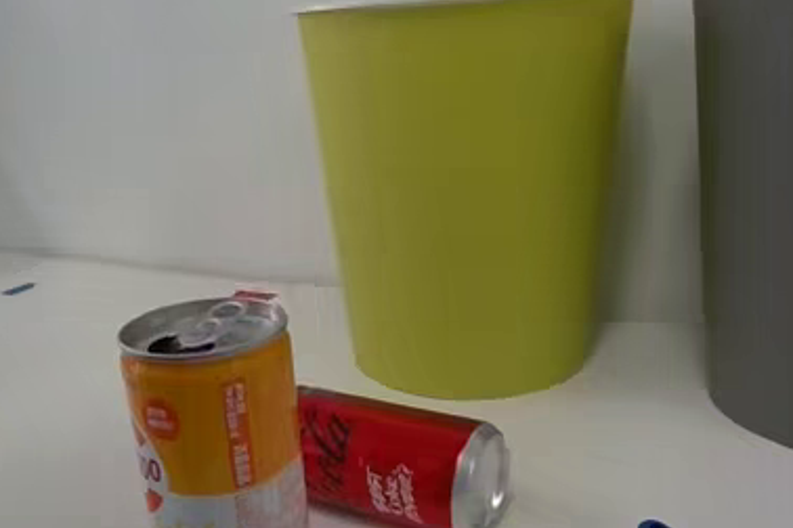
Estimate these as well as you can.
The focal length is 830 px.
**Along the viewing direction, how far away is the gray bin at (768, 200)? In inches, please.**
15.0 inches

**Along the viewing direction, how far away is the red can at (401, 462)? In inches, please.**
13.6 inches

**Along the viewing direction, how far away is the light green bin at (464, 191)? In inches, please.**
17.5 inches

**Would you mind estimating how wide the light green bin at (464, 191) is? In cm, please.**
16.9 centimetres

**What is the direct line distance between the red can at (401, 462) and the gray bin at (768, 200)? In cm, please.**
21.2 centimetres

